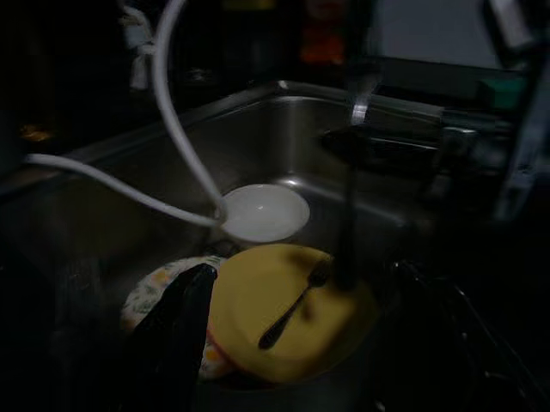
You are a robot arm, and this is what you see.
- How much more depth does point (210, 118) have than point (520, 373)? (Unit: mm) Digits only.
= 442
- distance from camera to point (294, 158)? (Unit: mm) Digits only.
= 638
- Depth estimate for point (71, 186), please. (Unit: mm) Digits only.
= 362
